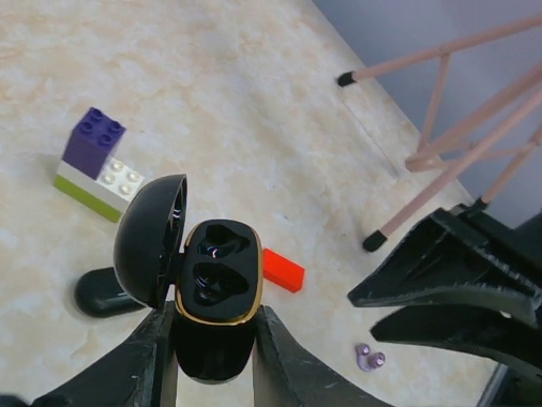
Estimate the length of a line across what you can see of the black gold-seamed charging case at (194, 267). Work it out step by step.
True size ≈ 5.0 cm
Endpoints: (138, 192), (252, 345)
Size in the image = √((252 − 138)² + (345 − 192)²) = 191 px
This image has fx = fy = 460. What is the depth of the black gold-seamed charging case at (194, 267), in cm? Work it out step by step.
Depth = focal length × true size / size in the image = 460 × 5.0 / 191 = 12.0 cm
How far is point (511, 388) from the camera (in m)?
0.552
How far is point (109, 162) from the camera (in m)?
0.387
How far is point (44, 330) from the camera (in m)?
0.346
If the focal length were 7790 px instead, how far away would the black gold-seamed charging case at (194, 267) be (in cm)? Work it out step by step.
Depth = focal length × true size / size in the image = 7790 × 5.0 / 191 = 203.9 cm
